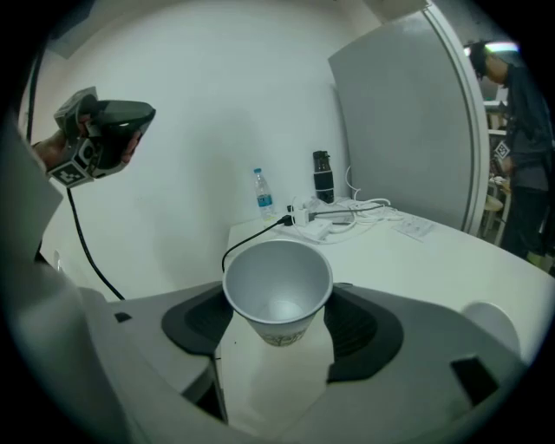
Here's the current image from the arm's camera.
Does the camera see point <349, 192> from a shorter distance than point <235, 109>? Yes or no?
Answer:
No.
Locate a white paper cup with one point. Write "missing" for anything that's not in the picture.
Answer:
<278, 291>
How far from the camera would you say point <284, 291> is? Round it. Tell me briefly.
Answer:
Around 0.10 metres.
